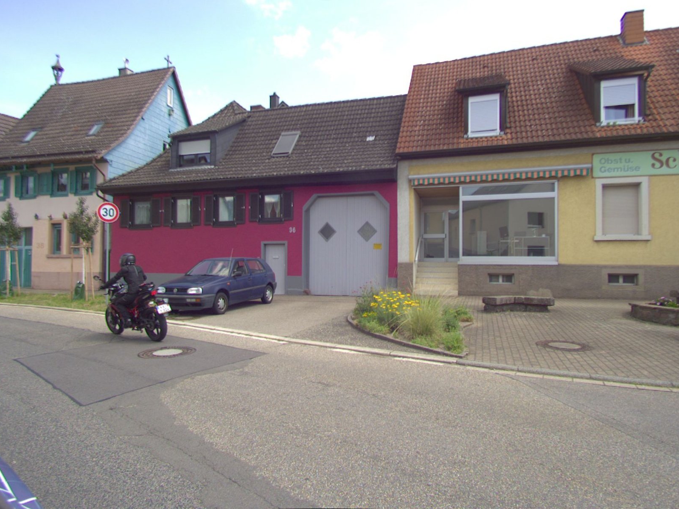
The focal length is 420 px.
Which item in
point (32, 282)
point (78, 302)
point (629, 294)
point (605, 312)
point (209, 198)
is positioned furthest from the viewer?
point (32, 282)

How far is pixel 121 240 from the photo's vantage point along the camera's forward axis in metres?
18.4

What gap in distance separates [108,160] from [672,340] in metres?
20.7

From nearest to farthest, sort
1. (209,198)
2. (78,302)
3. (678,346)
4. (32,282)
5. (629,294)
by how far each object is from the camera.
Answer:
(678,346) → (629,294) → (78,302) → (209,198) → (32,282)

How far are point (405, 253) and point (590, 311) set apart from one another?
19.4ft

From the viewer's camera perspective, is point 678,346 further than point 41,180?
No

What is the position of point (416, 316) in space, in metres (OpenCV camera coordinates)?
(1.34, 1.04, 7.34)

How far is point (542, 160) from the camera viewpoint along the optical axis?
13432 mm

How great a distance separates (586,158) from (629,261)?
10.6 feet

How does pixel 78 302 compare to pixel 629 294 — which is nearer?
pixel 629 294

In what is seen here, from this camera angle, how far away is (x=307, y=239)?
16020 mm

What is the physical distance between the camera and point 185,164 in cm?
1865

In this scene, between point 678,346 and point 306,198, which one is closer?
point 678,346

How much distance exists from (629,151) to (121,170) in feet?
66.5

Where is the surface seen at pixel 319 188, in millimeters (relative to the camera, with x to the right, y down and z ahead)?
(-757, -2366, 15732)

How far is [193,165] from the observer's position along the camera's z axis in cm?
1794

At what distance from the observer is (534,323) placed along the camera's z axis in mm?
8682

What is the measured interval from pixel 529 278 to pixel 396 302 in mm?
6236

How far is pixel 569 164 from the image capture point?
43.4 ft

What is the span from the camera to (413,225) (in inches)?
577

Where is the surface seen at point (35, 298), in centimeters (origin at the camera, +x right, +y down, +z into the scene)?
(-1158, 163, 1581)

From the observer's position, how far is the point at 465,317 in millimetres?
7952

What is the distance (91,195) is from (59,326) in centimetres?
1220
